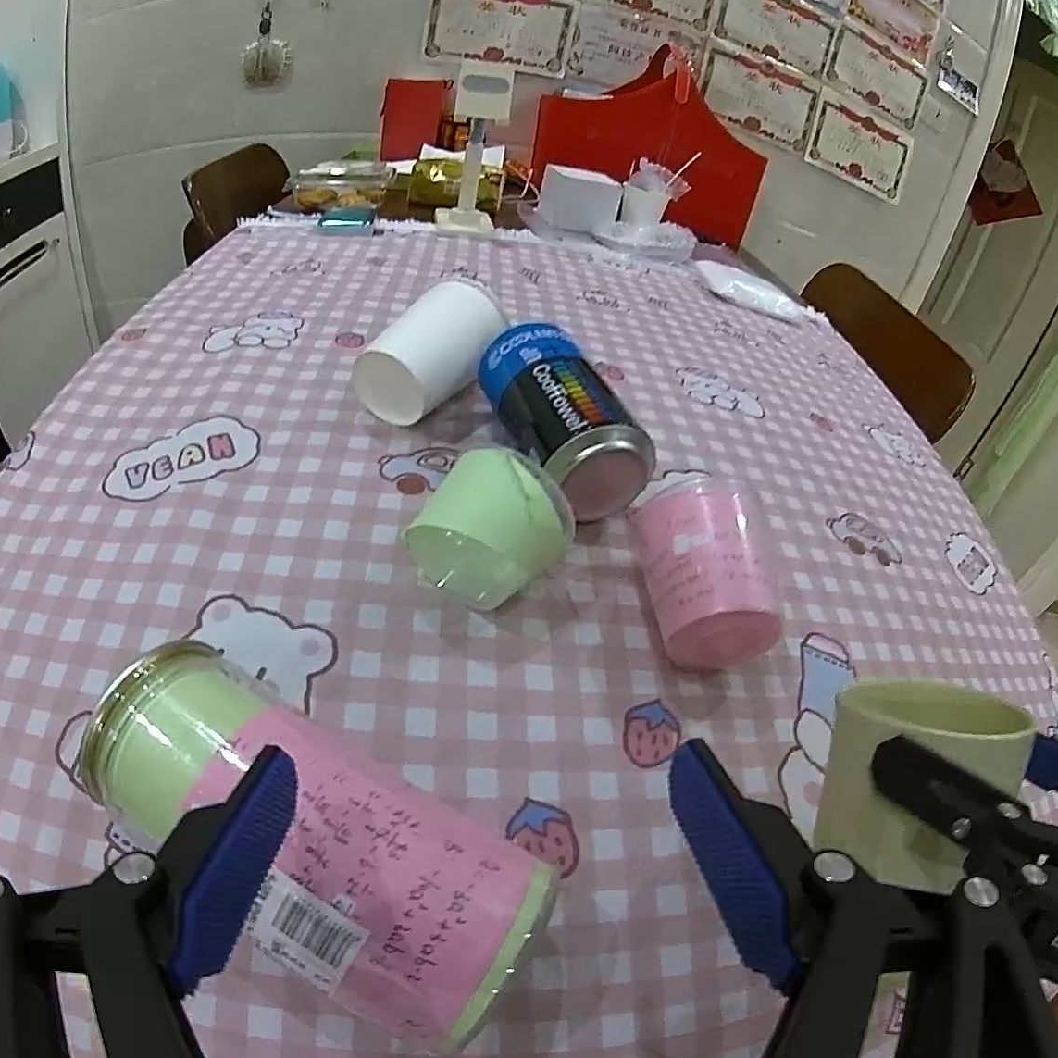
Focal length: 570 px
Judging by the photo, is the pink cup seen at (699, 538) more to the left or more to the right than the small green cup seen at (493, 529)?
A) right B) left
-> A)
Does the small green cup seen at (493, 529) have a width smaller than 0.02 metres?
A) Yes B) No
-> B)
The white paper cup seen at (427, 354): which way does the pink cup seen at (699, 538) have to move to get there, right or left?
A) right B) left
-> B)
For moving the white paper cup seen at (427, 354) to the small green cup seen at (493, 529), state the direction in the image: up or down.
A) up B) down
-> B)
